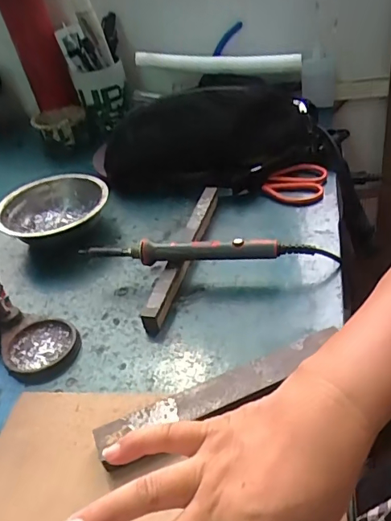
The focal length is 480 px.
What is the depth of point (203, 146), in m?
0.53
